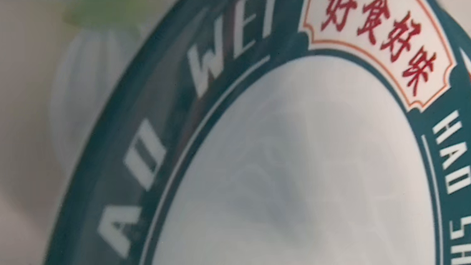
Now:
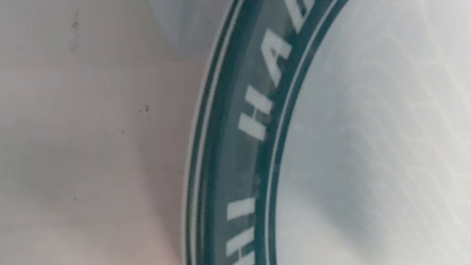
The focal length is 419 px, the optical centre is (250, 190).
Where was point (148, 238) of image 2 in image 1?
out of view
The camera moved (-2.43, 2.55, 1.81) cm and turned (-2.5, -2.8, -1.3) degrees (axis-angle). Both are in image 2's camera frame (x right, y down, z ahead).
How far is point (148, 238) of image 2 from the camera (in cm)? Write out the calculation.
Same point in image 1: out of view, so can't triangulate
Estimated depth: about 10.5 cm
